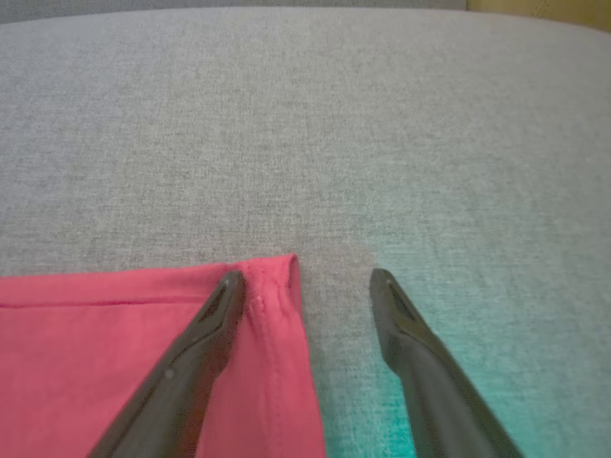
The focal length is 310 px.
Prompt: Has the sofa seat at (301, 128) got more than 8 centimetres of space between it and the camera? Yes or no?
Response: yes

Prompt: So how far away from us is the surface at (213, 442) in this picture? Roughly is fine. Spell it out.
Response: eight centimetres

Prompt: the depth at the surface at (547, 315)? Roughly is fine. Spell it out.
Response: eleven centimetres

